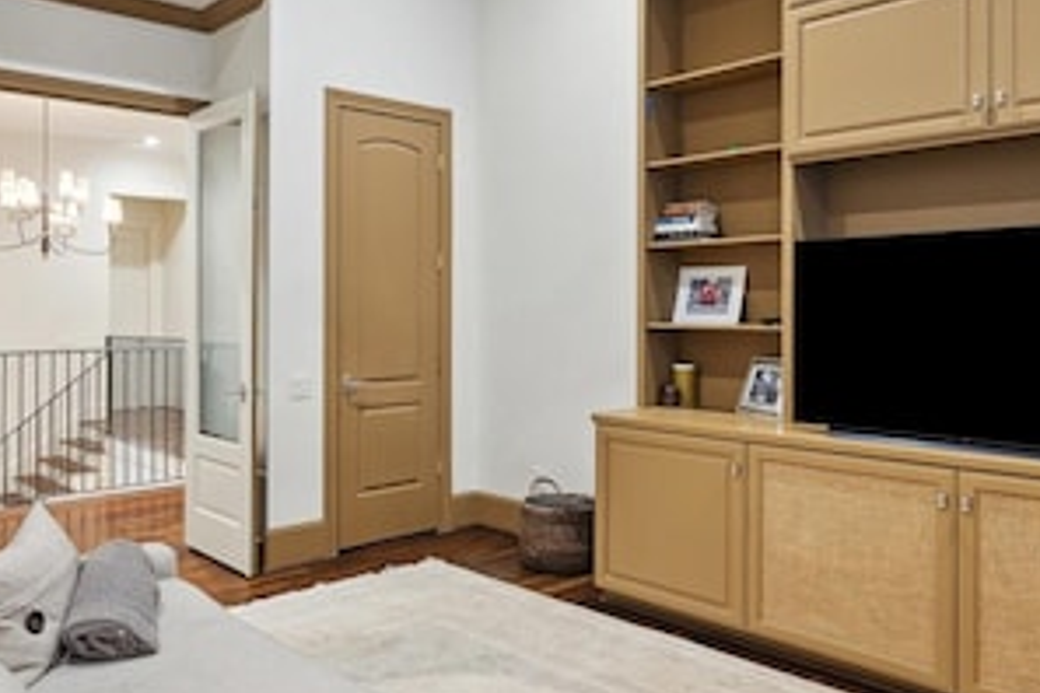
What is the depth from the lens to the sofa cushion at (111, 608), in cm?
231.5
